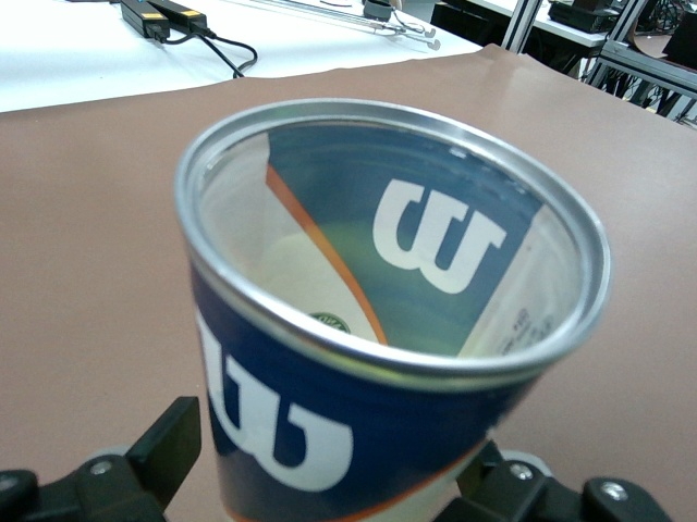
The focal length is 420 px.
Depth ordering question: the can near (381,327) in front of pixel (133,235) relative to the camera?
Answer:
Yes.
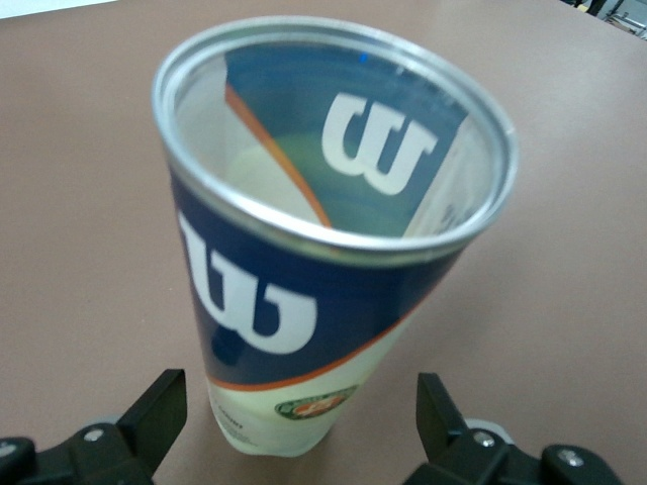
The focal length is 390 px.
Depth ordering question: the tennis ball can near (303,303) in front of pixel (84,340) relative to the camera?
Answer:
Yes.
